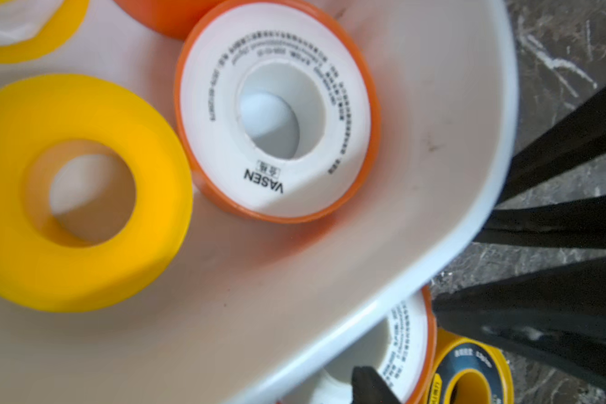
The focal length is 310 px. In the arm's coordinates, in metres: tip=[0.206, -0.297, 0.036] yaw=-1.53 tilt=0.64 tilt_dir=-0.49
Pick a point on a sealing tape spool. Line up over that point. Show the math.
Sealing tape spool: at (266, 45)
Where the gripper would land: (269, 379)
Error right in the image ≈ -0.001 m
Error up in the image ≈ 0.101 m
Image right, in the arm's axes = (cos(yaw), sin(yaw)) = (cos(-1.53), sin(-1.53)) = (0.041, -0.999)
Image up, in the arm's axes = (-sin(yaw), cos(yaw)) = (0.999, 0.041)
Move = error right · image right + error up · image up = -0.001 · (0.041, -0.999) + 0.101 · (0.999, 0.041) = (0.101, 0.005) m
New position = tip + move = (0.206, -0.297) + (0.101, 0.005) = (0.307, -0.292) m
Distance to move = √(0.101² + 0.005²) = 0.101 m
Lined up before moving (within 0.02 m)? 0.101 ≥ 0.02, so no
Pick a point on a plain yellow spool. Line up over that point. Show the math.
Plain yellow spool: at (31, 125)
Where the gripper would land: (269, 379)
Error right in the image ≈ -0.063 m
Error up in the image ≈ 0.069 m
Image right, in the arm's axes = (cos(yaw), sin(yaw)) = (cos(-1.53), sin(-1.53)) = (0.041, -0.999)
Image up, in the arm's axes = (-sin(yaw), cos(yaw)) = (0.999, 0.041)
Move = error right · image right + error up · image up = -0.063 · (0.041, -0.999) + 0.069 · (0.999, 0.041) = (0.066, 0.066) m
New position = tip + move = (0.206, -0.297) + (0.066, 0.066) = (0.272, -0.231) m
Distance to move = √(0.066² + 0.066²) = 0.093 m
Lined up before moving (within 0.02 m)? 0.093 ≥ 0.02, so no
